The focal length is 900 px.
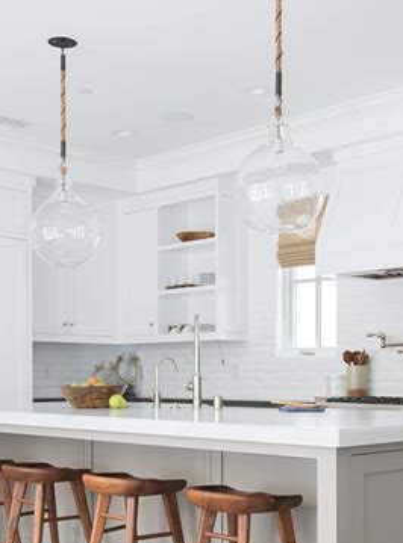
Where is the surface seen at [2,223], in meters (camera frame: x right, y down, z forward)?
(-1.49, -0.36, 6.85)

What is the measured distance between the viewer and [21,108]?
20.1 ft

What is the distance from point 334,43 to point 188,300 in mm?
3300

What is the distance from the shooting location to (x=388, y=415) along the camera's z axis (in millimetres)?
3483

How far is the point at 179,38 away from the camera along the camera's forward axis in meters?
4.85

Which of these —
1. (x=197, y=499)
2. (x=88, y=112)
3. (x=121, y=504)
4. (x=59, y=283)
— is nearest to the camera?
(x=197, y=499)

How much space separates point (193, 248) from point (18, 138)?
5.71 ft

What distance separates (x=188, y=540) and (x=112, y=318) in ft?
13.8

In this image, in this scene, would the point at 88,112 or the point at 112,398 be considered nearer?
the point at 112,398

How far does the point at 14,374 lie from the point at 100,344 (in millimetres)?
1311

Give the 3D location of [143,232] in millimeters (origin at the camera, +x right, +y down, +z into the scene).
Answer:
(-501, -338, 7795)

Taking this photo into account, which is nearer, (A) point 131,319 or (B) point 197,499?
(B) point 197,499

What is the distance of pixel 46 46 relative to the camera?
16.3 feet

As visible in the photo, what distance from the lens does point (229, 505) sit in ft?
10.1

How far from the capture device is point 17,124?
650cm

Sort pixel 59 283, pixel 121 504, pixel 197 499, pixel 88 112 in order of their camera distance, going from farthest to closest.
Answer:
pixel 59 283 → pixel 88 112 → pixel 121 504 → pixel 197 499

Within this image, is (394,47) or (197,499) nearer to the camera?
(197,499)

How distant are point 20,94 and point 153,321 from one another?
2.46 m

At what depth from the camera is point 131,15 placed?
456 centimetres

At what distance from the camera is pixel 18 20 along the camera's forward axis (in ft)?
15.2

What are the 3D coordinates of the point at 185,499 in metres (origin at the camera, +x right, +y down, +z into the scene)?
(-0.07, 1.00, 3.89)

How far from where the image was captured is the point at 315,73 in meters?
5.38

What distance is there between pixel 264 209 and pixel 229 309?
351 centimetres
